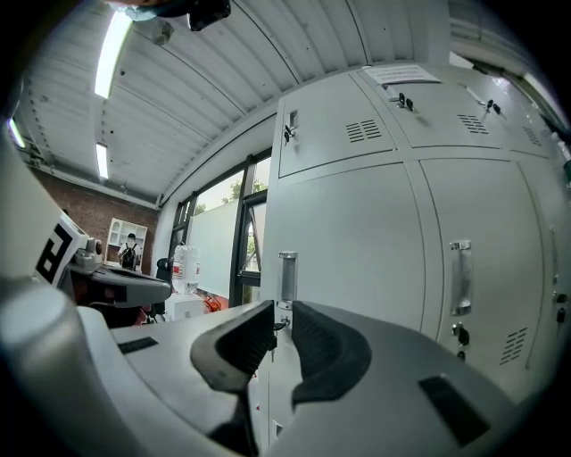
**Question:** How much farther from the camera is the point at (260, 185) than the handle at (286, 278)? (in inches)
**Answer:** 51.4

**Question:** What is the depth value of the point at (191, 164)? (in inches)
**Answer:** 74.6

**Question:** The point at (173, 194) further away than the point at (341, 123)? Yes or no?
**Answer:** yes

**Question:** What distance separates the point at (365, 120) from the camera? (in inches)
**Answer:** 8.7

